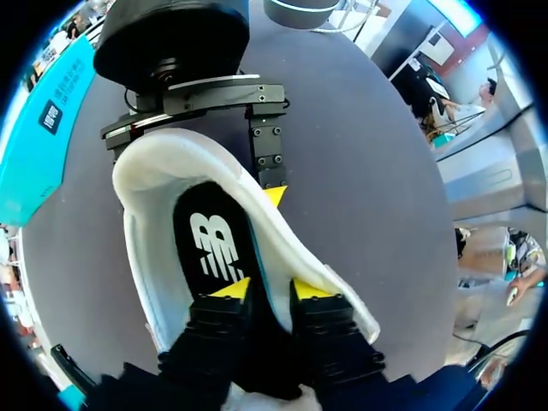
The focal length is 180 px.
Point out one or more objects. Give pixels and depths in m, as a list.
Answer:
- black insole [210,244]: 0.122 m

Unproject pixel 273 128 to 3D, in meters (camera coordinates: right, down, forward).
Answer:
(0.001, -0.055, 0.116)

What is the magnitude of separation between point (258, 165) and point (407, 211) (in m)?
0.213

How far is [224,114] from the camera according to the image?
18.5 cm

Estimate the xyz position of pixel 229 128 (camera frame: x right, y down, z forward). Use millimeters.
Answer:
(-48, -89, 182)

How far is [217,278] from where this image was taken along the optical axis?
4.74 inches

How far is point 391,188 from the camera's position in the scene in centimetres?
20.0

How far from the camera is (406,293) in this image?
0.589 feet

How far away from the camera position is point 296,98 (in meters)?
0.203

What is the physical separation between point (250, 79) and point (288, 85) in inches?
6.00

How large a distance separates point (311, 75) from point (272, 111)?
0.191 meters

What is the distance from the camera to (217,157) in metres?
0.070

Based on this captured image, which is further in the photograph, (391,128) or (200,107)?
(391,128)

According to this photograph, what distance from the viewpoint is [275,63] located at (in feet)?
0.697

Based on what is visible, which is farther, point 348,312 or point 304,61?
point 304,61

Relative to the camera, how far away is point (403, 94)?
1167mm

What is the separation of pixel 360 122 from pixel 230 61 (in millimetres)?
208

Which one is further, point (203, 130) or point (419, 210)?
point (419, 210)
